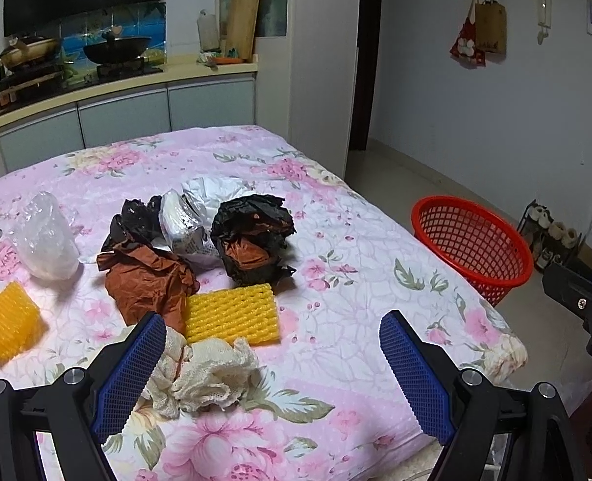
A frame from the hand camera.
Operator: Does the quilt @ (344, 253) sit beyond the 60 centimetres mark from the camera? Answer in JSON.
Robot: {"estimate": false}
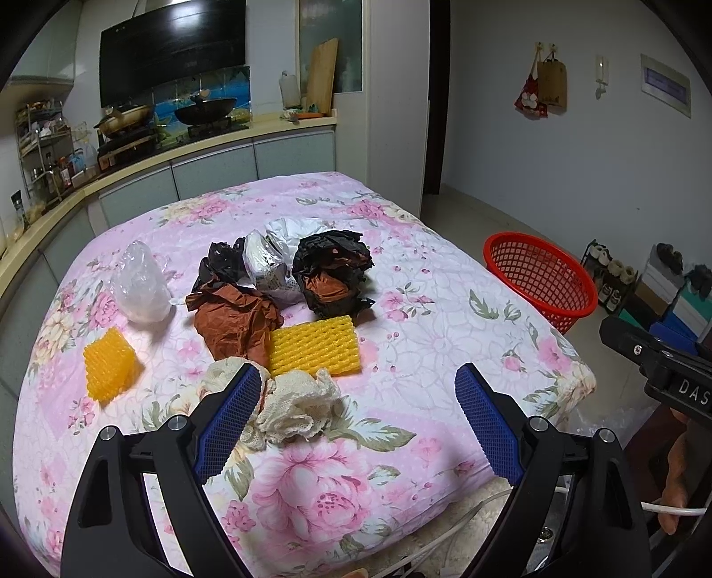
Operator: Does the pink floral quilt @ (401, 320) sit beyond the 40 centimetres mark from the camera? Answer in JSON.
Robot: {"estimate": false}
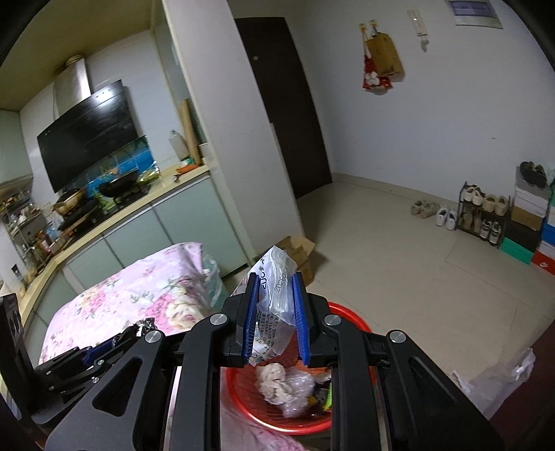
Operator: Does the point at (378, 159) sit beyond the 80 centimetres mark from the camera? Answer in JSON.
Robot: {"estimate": true}
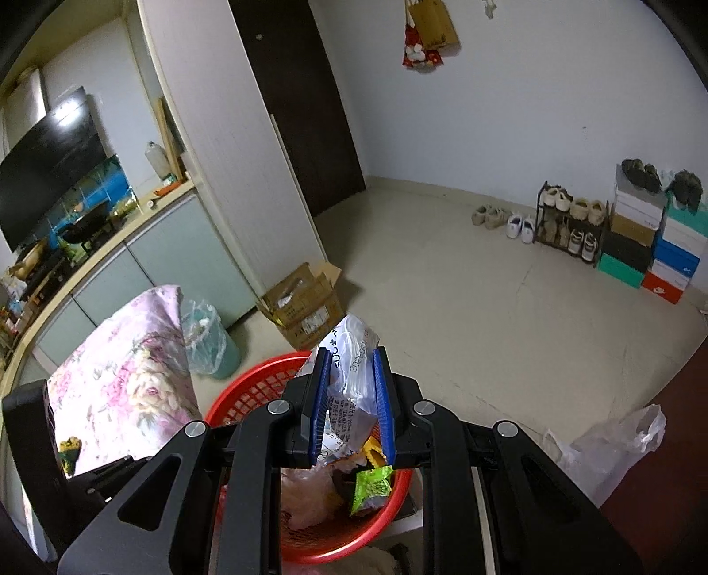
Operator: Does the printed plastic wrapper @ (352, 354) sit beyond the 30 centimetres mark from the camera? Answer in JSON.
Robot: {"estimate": false}
